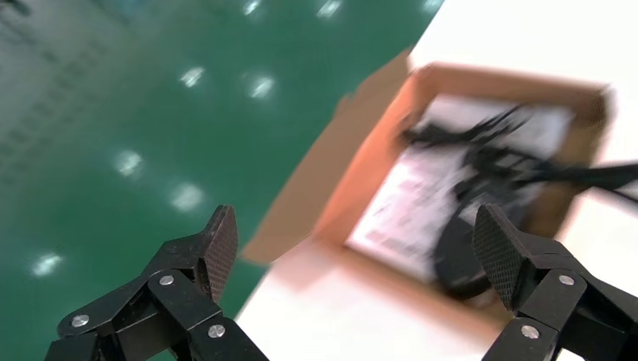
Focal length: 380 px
Determine the distance from the surface at (423,143) to the shallow brown cardboard box located at (373,154). Give it in cm. A rough figure will do.
6 centimetres.

Along the viewing direction, how far away is the surface at (339,306), in cm? A rough figure will do.
36 centimetres.

I'm trying to tell which is farther from the camera, the surface at (356,342) or the shallow brown cardboard box located at (373,154).
The shallow brown cardboard box located at (373,154).

Say which is nearer to the lens: the surface at (187,266) or the surface at (325,296).
The surface at (187,266).

Compute the depth of the surface at (423,143) in camera coordinates. Give it in cm. A rough figure will do.
41 centimetres.

How far away does the surface at (404,139) sit from the point where this was shot, in cm? A rough figure will do.
42 centimetres.

The surface at (447,122) — depth, in cm? A rough figure will do.
41 centimetres.

